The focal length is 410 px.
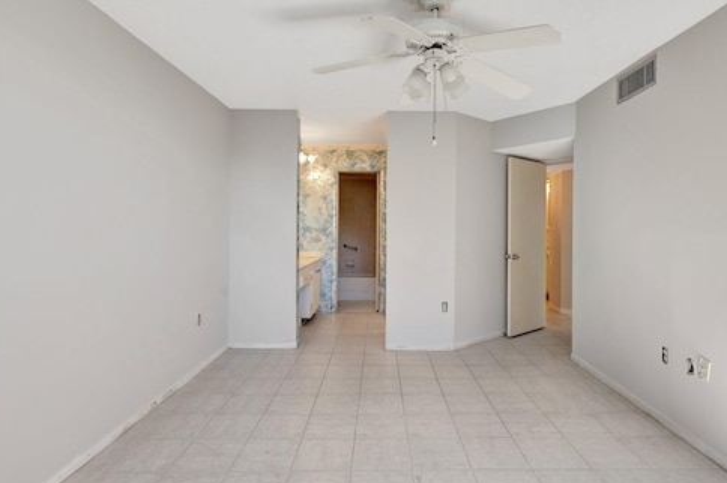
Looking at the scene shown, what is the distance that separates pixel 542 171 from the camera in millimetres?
4828

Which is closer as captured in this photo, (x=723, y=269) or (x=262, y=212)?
(x=723, y=269)

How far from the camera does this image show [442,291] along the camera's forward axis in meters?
4.15

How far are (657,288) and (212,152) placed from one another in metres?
3.69

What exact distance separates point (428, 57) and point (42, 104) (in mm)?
1860

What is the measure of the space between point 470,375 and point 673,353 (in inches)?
59.1

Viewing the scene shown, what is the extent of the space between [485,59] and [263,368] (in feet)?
10.1

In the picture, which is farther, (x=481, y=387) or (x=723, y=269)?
(x=481, y=387)

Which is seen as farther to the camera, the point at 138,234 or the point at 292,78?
the point at 292,78

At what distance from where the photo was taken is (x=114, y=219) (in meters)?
2.50

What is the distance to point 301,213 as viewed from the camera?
6.11 m

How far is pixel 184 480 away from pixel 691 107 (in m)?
3.36

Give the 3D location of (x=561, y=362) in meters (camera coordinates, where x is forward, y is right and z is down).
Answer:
(3.71, 1.85, 1.12)

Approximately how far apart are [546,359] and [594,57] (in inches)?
104

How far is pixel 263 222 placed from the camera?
4.21 meters

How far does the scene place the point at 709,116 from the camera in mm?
2086

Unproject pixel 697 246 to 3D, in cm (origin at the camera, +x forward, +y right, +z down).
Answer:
(219, 190, 3)

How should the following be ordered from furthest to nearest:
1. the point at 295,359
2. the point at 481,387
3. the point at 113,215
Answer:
1. the point at 295,359
2. the point at 481,387
3. the point at 113,215

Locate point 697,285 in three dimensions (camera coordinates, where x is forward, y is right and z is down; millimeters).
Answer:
(2189, 1889, 250)

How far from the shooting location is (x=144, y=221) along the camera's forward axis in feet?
9.16

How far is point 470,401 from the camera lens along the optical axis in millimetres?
2922

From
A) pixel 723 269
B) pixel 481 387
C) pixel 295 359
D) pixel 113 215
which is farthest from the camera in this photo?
pixel 295 359

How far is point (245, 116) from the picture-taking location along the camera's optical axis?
4222 mm
